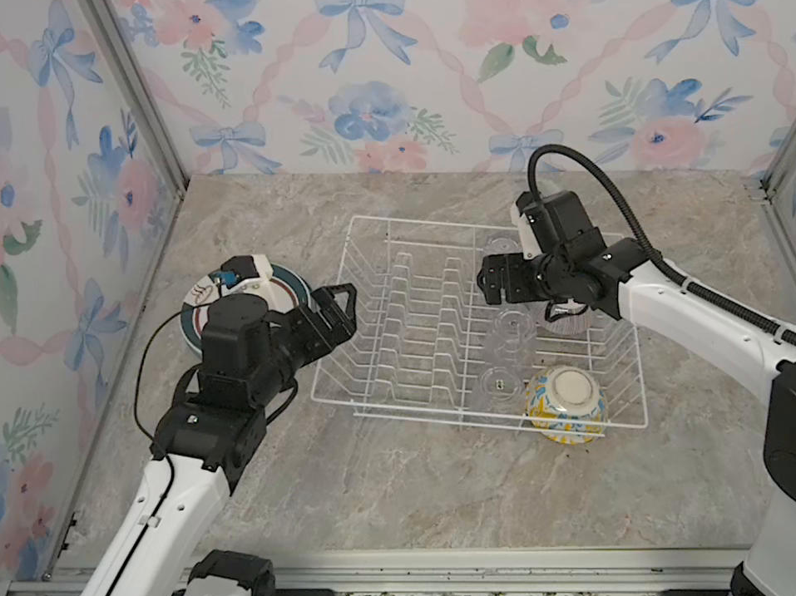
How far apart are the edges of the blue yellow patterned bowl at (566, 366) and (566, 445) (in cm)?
10.8
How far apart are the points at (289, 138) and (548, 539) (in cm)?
81.6
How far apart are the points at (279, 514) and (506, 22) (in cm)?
80.8
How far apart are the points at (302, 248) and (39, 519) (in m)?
0.55
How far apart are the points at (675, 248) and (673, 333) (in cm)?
56.7
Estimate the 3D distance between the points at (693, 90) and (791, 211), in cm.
33.5
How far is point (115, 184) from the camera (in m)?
1.04
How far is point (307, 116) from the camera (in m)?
1.15
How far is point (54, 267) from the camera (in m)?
0.89
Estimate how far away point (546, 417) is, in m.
0.87
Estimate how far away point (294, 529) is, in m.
0.83
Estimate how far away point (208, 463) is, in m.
0.53
